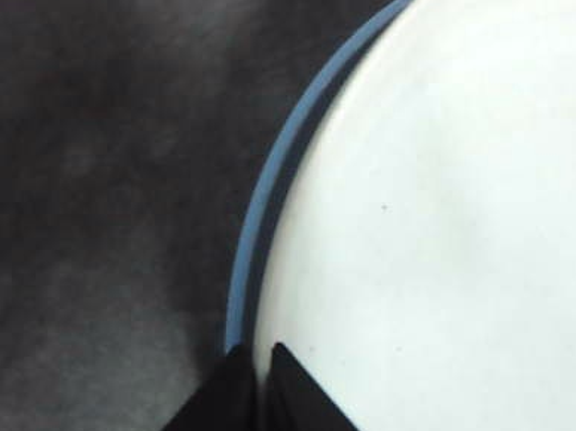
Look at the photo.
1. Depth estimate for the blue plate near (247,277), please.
Roughly 13.4 centimetres from the viewpoint.
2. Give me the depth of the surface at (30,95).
Depth: 15.5 centimetres.
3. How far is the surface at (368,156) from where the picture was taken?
The camera is 14.2 centimetres from the surface at (368,156).
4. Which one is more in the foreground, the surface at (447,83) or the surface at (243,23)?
The surface at (447,83).
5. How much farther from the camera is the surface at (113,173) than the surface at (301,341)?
I'd say 2.5 centimetres.
